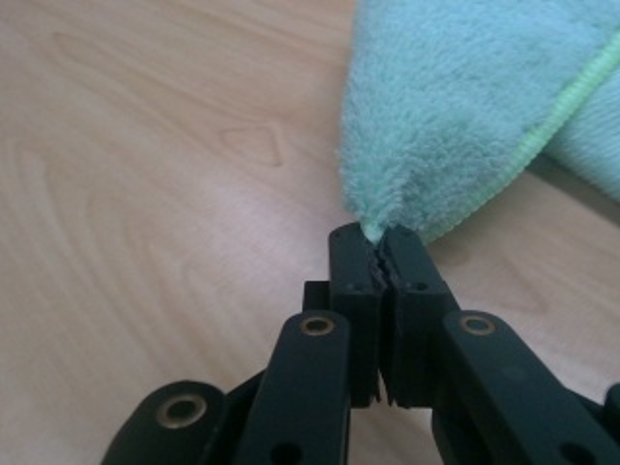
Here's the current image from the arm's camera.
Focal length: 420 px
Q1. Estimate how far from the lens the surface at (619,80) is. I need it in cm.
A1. About 12.1 centimeters.

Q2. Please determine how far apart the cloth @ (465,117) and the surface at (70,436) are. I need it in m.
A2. 0.143 meters or so.

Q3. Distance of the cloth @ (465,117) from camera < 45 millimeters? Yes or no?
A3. no

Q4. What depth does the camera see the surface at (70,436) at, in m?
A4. 0.126 meters or so.

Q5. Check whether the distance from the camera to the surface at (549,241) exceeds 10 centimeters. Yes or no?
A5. yes

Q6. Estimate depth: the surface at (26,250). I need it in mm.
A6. 160 millimeters.

